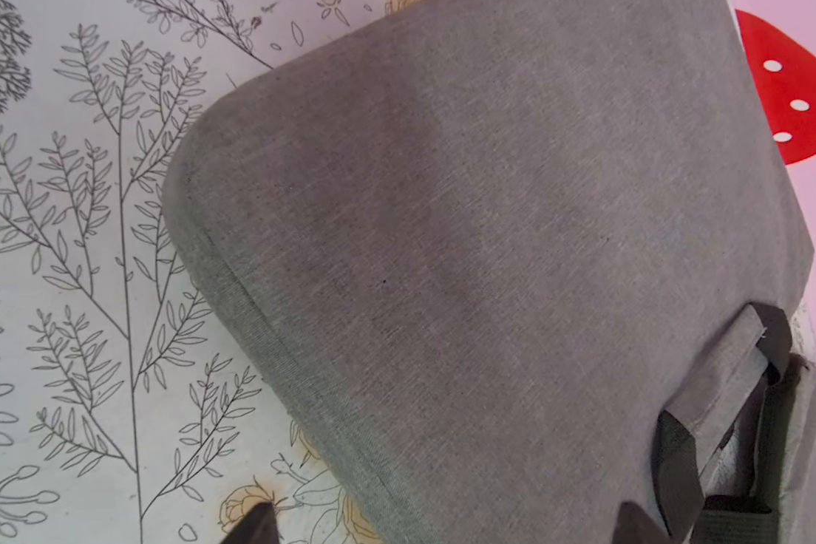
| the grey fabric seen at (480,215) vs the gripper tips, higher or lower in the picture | higher |
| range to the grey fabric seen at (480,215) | 19.5 centimetres |
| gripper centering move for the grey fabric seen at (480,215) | right by 1.1 centimetres and up by 0.8 centimetres |
